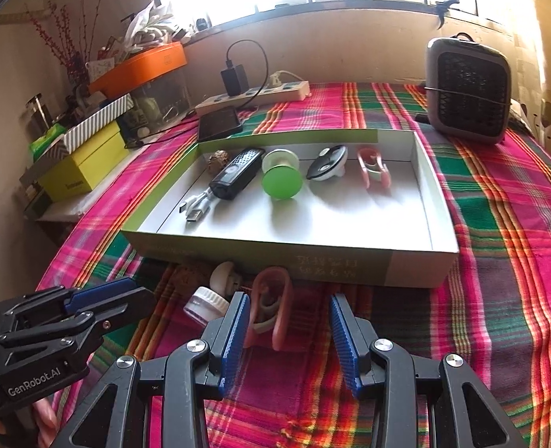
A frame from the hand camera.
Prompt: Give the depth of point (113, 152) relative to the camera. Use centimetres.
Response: 43.8 centimeters

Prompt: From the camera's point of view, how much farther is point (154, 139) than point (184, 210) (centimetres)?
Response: 24.9 centimeters

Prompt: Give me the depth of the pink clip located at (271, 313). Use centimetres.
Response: 12.8 centimeters

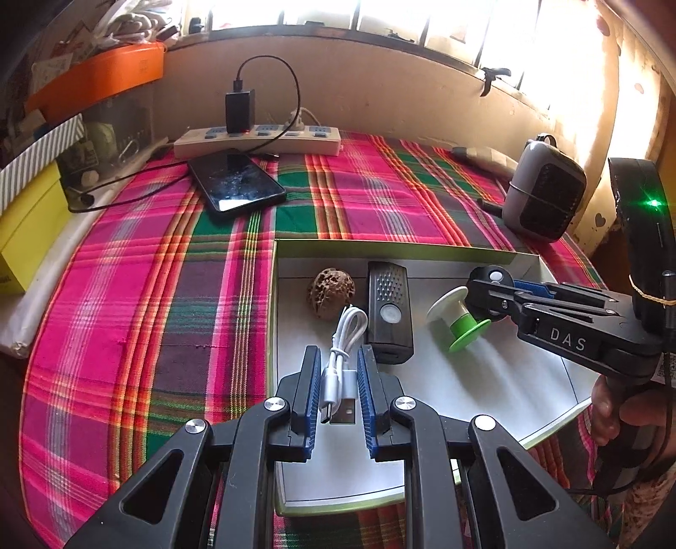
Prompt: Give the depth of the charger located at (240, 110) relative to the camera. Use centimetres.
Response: 29.0 centimeters

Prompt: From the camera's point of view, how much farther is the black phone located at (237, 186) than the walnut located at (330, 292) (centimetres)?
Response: 9.1 centimeters

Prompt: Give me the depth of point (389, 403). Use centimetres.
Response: 7.9 centimeters

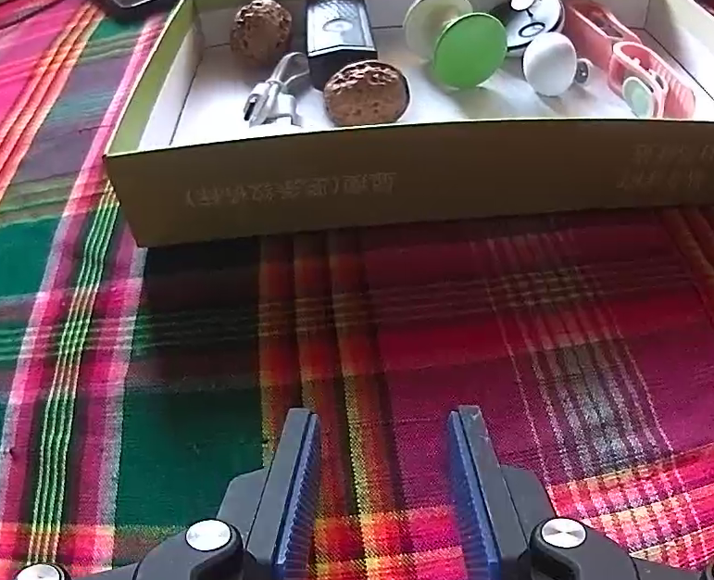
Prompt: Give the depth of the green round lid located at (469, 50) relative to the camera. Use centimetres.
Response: 20.6 centimeters

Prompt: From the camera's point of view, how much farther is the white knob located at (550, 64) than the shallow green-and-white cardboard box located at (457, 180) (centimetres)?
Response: 4.6 centimeters

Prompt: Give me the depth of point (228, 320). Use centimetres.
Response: 15.4 centimeters

